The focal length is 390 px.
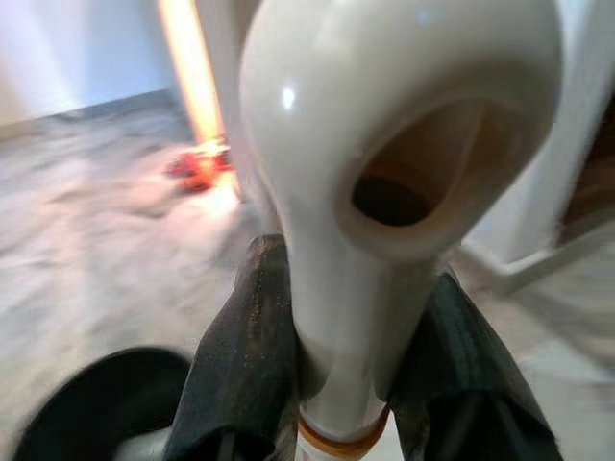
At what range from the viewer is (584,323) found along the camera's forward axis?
90.5 centimetres

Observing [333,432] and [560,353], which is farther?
[560,353]

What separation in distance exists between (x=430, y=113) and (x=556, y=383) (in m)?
0.965

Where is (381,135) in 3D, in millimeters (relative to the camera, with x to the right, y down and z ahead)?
(10, -14, 59)

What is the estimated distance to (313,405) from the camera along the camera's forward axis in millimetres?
77

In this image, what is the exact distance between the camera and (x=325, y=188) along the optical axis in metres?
0.062

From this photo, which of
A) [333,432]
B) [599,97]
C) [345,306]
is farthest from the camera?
[599,97]

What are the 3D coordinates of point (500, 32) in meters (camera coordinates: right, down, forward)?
(0.026, -0.028, 0.054)

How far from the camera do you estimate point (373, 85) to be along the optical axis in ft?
0.183

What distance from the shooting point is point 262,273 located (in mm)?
69

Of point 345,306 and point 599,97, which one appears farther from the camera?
point 599,97

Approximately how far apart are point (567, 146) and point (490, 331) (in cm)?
91.7

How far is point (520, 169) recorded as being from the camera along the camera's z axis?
0.234 ft

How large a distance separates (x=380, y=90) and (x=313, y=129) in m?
0.011

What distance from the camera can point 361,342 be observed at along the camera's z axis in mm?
61

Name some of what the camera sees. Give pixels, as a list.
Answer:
- broom handle (384, 173)

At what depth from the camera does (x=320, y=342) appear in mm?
62
